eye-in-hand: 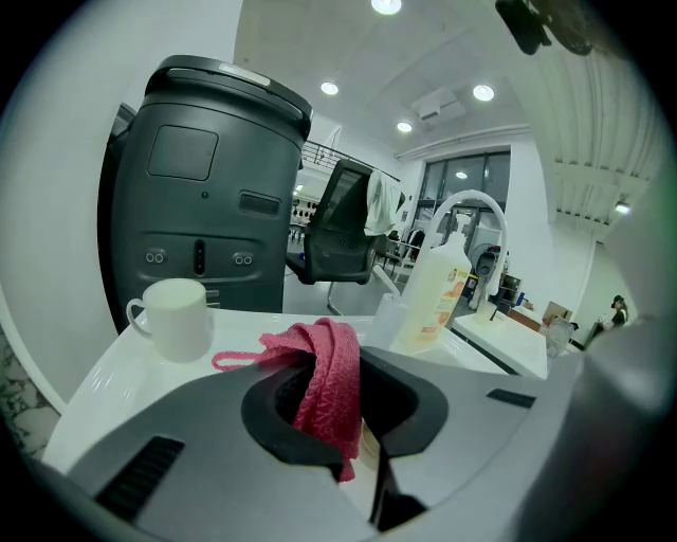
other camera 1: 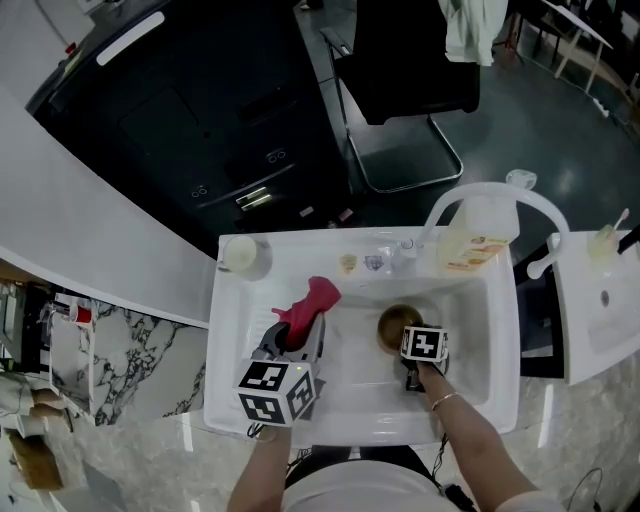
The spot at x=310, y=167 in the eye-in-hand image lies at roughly 5.04 m from the camera.
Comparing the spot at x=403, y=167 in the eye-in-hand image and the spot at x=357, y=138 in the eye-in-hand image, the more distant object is the spot at x=403, y=167 in the eye-in-hand image.
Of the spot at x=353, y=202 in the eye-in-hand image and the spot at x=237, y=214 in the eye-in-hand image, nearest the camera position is the spot at x=237, y=214 in the eye-in-hand image.
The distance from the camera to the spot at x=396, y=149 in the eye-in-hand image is 5.59 m.
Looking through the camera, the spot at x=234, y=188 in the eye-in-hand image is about 0.34 m away.
